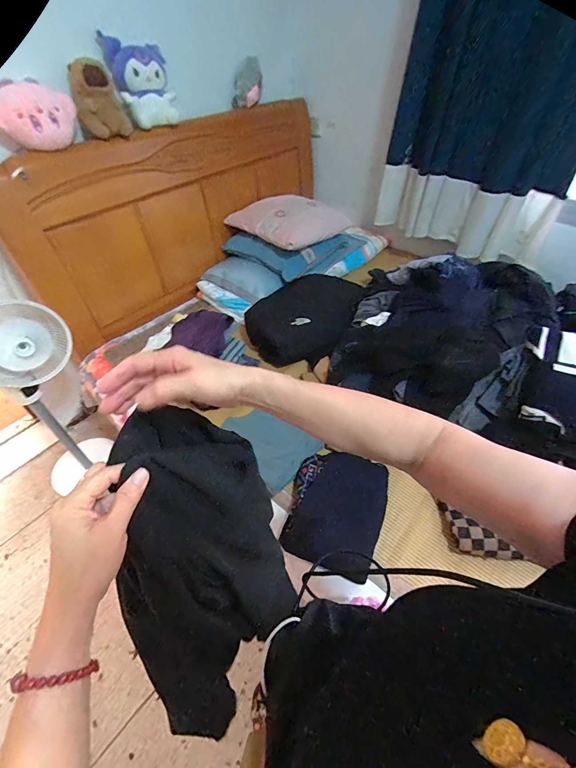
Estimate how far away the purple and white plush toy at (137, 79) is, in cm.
117.9
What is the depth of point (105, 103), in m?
1.022
